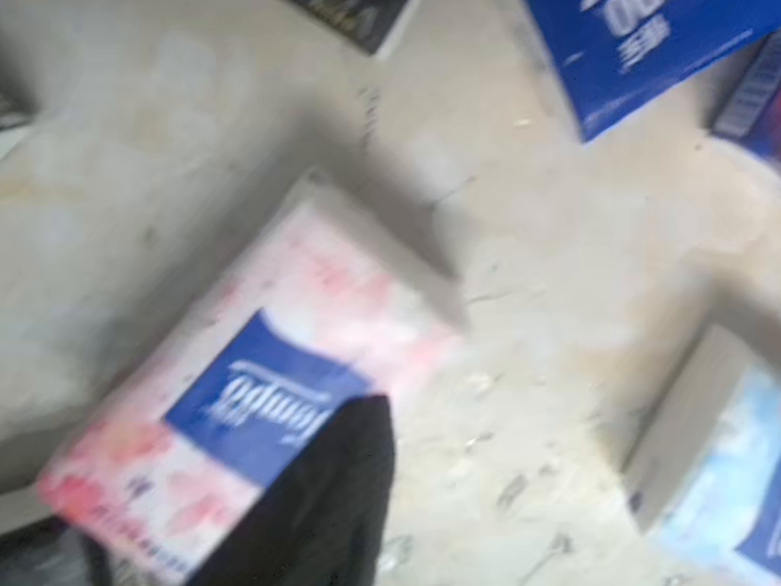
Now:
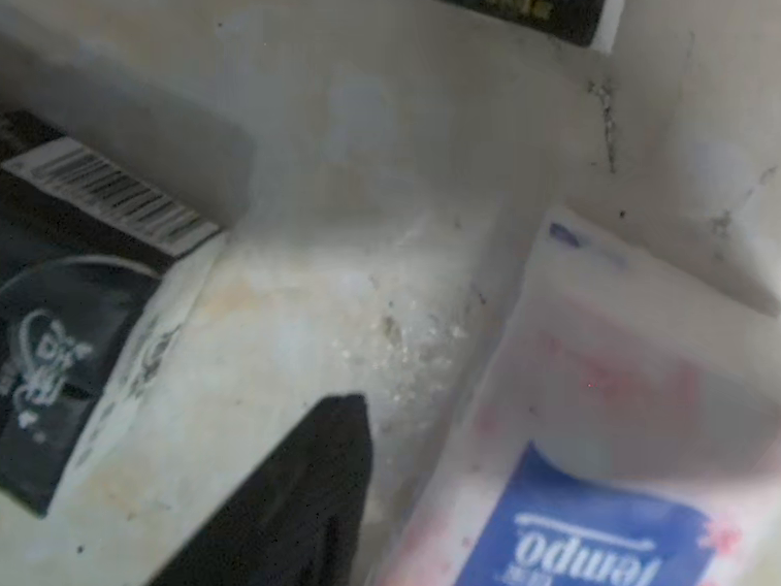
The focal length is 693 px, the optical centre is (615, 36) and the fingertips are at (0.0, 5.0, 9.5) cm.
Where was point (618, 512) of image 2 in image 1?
[310, 370]
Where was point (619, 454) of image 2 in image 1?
[322, 327]
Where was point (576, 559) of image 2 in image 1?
[269, 401]
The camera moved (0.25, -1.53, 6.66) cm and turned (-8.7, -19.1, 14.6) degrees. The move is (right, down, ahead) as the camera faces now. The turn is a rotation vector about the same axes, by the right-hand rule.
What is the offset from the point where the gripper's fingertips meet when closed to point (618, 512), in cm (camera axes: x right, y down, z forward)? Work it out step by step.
Match in image 1: (310, 370)
Lens distortion: small
Without the rotation = (310, 370) rotated by (8.7, 19.1, -14.6) degrees = (635, 262)
Parallax in y = 262 - 512 = -250 px
Pixels from centre = 262 - 36 = 226 px
Depth = (focal length * move down - pixels from centre * move ahead) / parallax = (693 * (-1.53) - 226 * 6.66) / (-250) = (-1060.29 - 1505.16) / (-250) = -2565.45 / (-250) = 10.3 cm
Right of the camera ~ 0.1 cm
Down from the camera ~ 6.6 cm
From the fingertips = (right, down, depth) - fingertips = (0.1, 6.6, 10.3) - (0.0, 5.0, 9.5) = (0.1, 1.6, 0.8) cm
Between the fingers? maybe
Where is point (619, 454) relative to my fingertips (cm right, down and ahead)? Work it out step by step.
Match in image 1: (322, 327)
Lens distortion: small
Without the rotation = (322, 327) rotated by (8.7, 19.1, -14.6) degrees = (634, 225)
Parallax in y = 225 - 454 = -229 px
Pixels from centre = 225 - 36 = 189 px
Depth = (focal length * move down - pixels from centre * move ahead) / parallax = (693 * (-1.53) - 189 * 6.66) / (-229) = (-1060.29 - 1258.74) / (-229) = -2319.03 / (-229) = 10.1 cm
Right of the camera ~ 0.1 cm
Down from the camera ~ 5.7 cm
From the fingertips = (right, down, depth) - fingertips = (0.1, 5.7, 10.1) - (0.0, 5.0, 9.5) = (0.1, 0.7, 0.6) cm
Between the fingers? yes
